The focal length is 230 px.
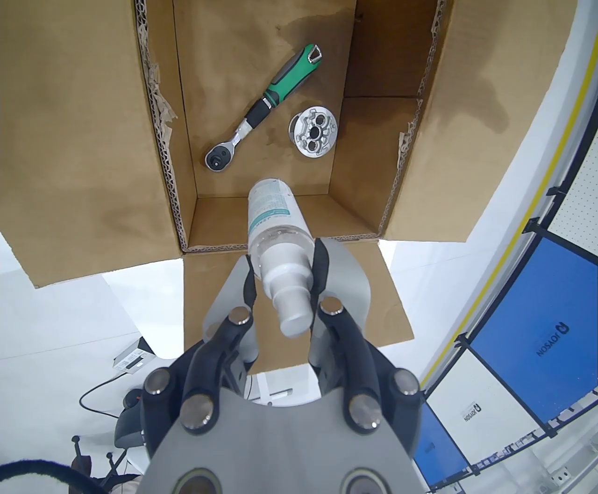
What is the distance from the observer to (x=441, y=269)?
175.3 cm

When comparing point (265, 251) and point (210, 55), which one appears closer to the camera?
point (265, 251)

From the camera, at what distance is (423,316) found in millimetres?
2082

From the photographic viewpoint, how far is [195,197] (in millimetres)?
314

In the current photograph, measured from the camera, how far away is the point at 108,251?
7.29 inches

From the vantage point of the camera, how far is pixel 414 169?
0.230 metres

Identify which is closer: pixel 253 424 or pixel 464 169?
pixel 253 424

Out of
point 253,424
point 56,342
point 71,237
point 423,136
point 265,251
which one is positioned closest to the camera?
point 253,424

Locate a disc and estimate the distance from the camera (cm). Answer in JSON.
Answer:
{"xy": [314, 133], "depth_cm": 28.7}

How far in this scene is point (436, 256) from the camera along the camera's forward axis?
1.645 meters

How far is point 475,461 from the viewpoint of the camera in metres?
2.446

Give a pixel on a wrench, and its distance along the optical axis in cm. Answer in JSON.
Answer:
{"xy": [262, 108], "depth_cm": 28.7}

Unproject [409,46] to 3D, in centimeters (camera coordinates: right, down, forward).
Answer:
(11.2, -19.4, 20.2)

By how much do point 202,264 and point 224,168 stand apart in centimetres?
15.7

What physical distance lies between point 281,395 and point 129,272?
85.67 inches

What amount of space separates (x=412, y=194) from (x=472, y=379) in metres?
3.292

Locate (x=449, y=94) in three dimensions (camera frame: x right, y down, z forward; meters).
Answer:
(0.141, -0.137, 0.192)

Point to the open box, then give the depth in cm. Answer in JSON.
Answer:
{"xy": [84, 140], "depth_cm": 14.1}

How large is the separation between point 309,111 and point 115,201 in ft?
0.749

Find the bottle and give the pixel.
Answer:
(273, 220)

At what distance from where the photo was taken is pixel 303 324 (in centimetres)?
9.8
